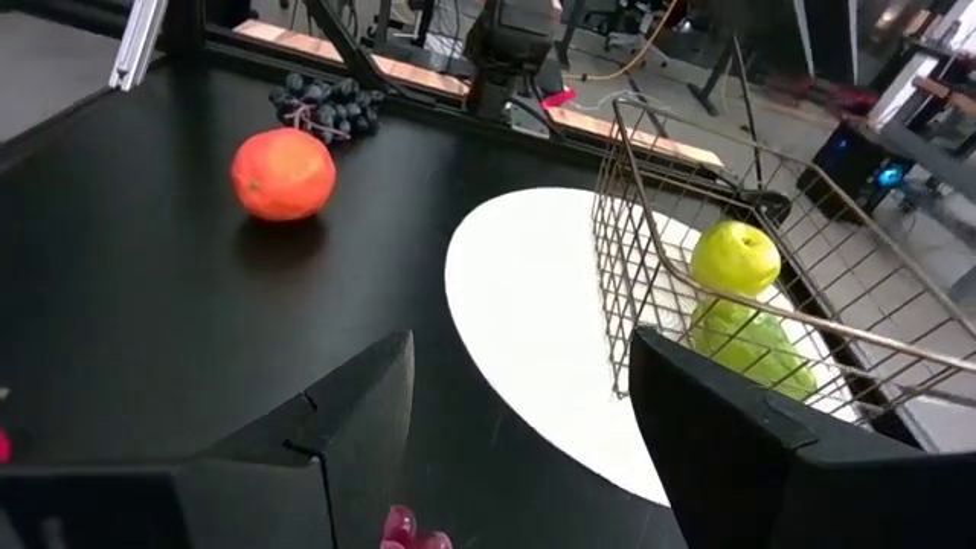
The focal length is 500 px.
In the comparison between the green apple at (x=737, y=253) and the red fruit at (x=282, y=168), the closer to the camera is the red fruit.
The red fruit at (x=282, y=168) is approximately 72 mm in width.
